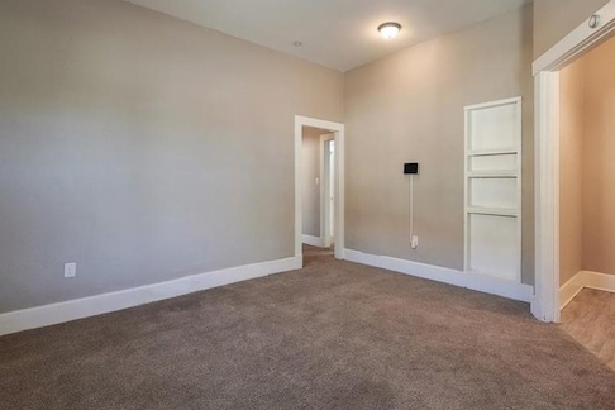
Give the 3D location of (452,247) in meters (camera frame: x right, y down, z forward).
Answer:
(1.78, 0.51, 3.69)

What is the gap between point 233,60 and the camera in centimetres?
392

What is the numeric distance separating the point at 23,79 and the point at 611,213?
588cm

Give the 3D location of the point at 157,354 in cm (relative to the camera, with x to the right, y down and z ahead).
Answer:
(-102, 104, 236)

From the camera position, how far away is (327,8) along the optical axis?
3157 mm

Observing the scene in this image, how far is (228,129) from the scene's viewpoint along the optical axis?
12.9ft

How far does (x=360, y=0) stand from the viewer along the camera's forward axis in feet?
9.80

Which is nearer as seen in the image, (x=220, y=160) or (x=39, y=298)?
(x=39, y=298)

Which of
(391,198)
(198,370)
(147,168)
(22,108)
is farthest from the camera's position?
(391,198)

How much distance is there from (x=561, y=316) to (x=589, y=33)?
234 cm

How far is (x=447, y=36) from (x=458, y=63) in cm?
41

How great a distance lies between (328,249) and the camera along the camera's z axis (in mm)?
6009

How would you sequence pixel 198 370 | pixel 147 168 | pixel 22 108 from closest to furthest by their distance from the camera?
1. pixel 198 370
2. pixel 22 108
3. pixel 147 168

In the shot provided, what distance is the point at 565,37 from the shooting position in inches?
84.3

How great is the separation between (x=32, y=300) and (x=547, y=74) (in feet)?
15.6

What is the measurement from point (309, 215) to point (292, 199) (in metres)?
2.30

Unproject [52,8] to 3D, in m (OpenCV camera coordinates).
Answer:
(-2.19, -1.72, 2.89)

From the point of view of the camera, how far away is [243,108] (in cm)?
404

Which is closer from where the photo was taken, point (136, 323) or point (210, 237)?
point (136, 323)

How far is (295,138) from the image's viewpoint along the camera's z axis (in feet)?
14.8

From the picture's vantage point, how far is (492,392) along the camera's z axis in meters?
1.73

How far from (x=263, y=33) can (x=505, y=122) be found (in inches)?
118
